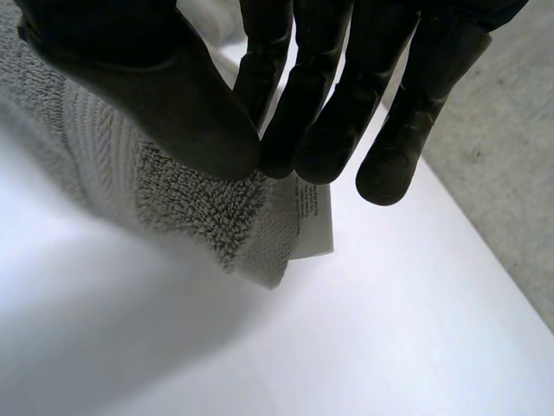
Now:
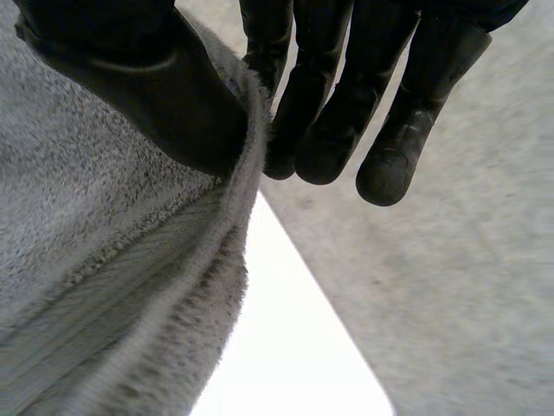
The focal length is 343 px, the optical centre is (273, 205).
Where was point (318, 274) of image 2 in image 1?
[492, 239]
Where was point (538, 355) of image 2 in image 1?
out of view
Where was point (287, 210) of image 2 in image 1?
[450, 166]
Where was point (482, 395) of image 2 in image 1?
out of view
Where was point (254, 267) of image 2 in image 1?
[435, 224]
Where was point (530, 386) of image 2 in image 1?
out of view
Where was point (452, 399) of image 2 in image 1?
out of view
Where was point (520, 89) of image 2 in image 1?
out of view
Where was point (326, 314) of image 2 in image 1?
[509, 284]
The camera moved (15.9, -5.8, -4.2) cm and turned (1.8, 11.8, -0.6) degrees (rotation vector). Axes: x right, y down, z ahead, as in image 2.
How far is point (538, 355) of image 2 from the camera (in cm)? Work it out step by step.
In image 1: out of view, so can't triangulate
Depth ≈ 52.3 cm
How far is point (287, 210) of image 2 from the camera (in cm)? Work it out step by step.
In image 1: (450, 166)
Lens distortion: small
Without the rotation = (450, 166) rotated by (-1.8, -11.8, 0.6) degrees = (368, 181)
Shift in x = 368 - 287 = 81 px
Pixels from centre = 368 - 273 = 95 px
Depth = (focal length × move right - pixels from centre × move ahead) / shift = (343 × 15.9 - 95 × (-4.2)) / 81 = (5453.7 - (-399)) / 81 = 5852.7 / 81 = 72.3 cm
